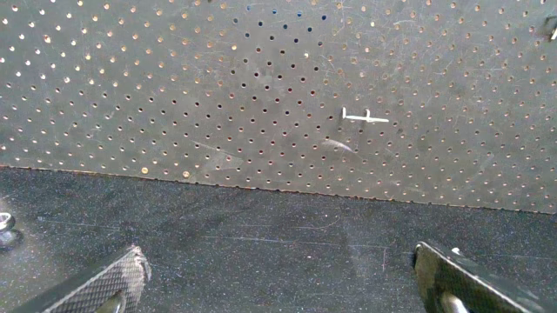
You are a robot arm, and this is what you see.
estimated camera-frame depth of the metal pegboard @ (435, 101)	33.0 centimetres
